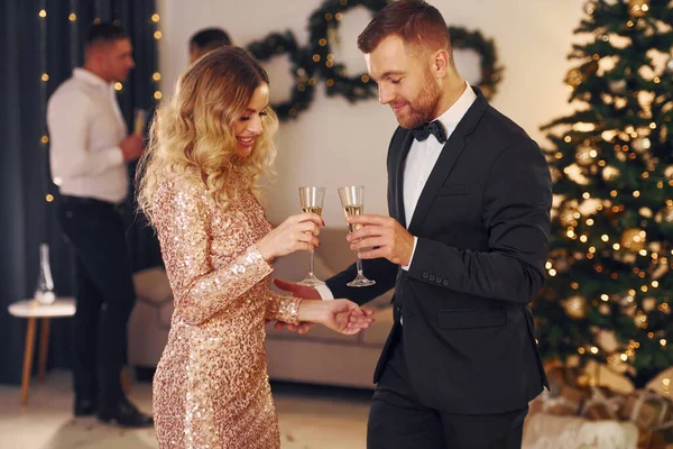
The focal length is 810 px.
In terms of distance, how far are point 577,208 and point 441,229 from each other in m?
2.29

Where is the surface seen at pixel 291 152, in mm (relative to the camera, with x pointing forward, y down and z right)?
(5859, -526, -330)

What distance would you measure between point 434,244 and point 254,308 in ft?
1.76

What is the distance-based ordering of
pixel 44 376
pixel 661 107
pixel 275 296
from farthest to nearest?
pixel 44 376
pixel 661 107
pixel 275 296

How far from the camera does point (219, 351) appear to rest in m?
2.07

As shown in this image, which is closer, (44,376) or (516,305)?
(516,305)

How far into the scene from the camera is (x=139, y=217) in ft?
18.6

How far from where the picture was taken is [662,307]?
3.99 metres

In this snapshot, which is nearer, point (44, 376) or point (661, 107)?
point (661, 107)

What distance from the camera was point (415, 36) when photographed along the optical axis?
2117 mm

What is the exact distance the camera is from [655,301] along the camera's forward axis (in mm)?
3945

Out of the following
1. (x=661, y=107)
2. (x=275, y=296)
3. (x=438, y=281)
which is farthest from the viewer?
(x=661, y=107)

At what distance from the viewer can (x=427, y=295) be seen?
2090 millimetres

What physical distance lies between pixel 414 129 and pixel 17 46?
3.79 m

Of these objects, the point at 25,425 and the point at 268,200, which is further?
the point at 268,200

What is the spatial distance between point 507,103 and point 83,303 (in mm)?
3005

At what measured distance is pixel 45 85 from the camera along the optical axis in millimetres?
5305

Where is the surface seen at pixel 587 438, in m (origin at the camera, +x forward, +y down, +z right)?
(3.75, 0.99, 1.17)

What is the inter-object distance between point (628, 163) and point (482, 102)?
213 centimetres

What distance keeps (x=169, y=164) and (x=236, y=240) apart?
262 millimetres

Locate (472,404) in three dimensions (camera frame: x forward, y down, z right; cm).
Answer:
(203, 45, 34)

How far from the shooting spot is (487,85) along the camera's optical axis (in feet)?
17.4

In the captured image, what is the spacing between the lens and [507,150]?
2.00 metres
